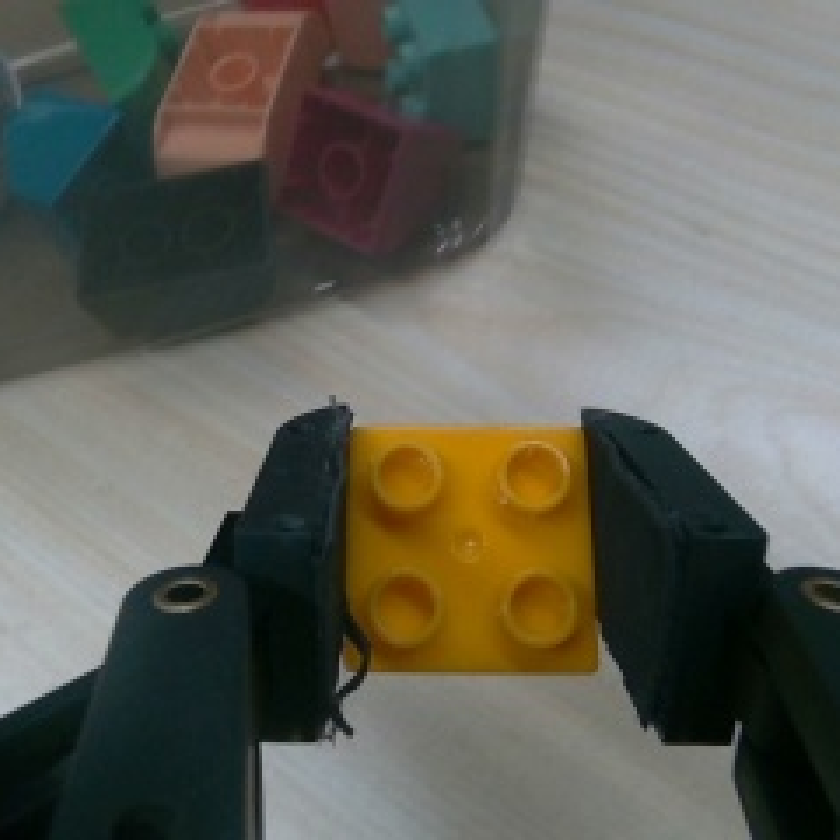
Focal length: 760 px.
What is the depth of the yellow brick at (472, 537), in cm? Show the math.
True span ≈ 2.9 cm
Edges: (472, 428), (472, 670)
Span in the image = 670 - 428 = 242 px
Depth = focal length · true span / span in the image = 760 · 2.9 / 242 = 9.1 cm
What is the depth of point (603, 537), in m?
0.09
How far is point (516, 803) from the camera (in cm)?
14.8
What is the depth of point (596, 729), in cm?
15.2
